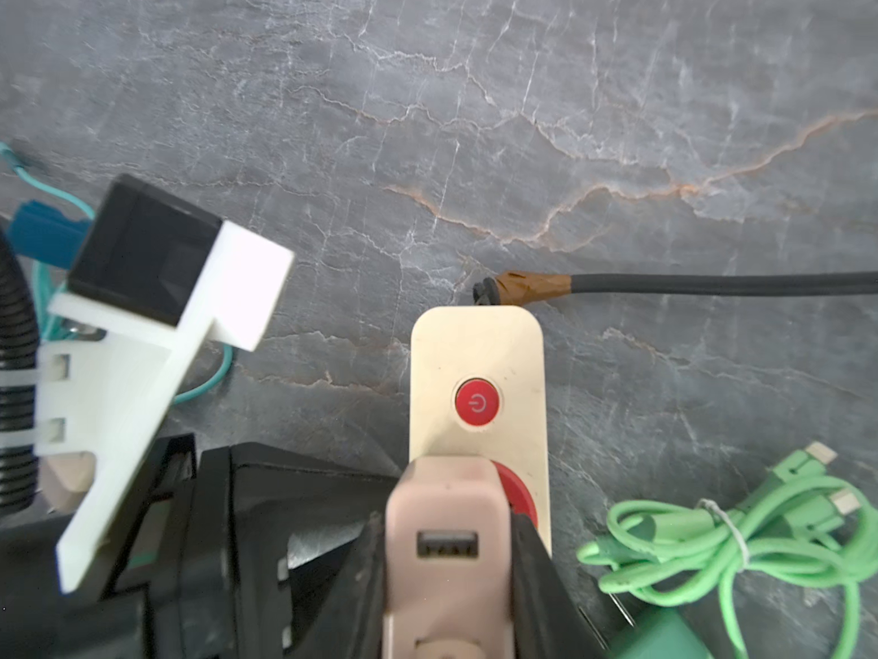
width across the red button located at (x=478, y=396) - 14 mm
